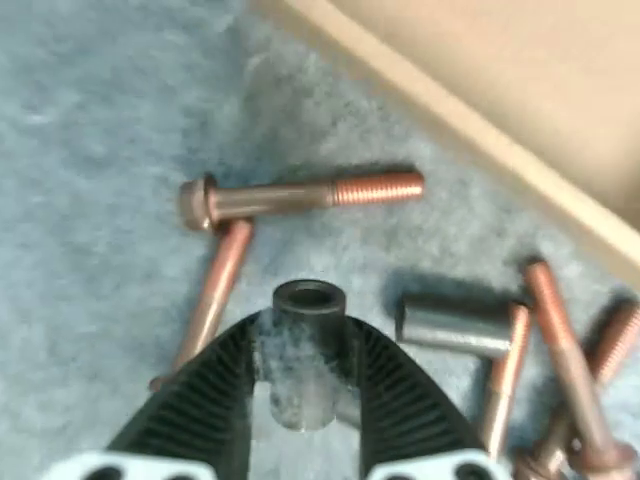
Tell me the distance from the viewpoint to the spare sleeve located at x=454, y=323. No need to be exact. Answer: It's about 6 in away.
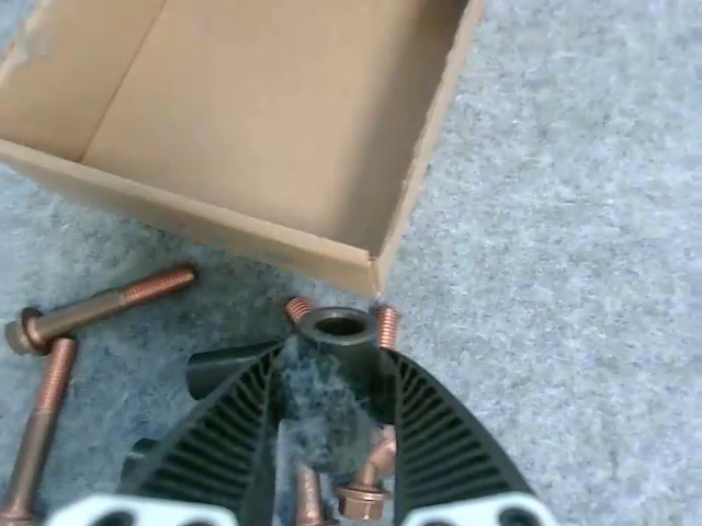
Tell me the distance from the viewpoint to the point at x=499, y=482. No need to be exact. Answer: It's about 3 in away.
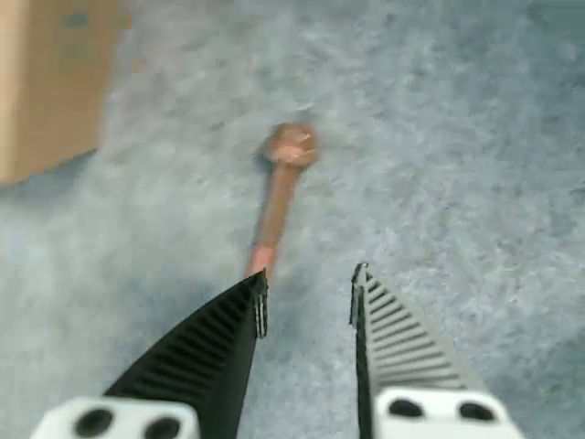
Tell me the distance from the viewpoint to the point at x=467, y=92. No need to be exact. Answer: It's about 6 in away.
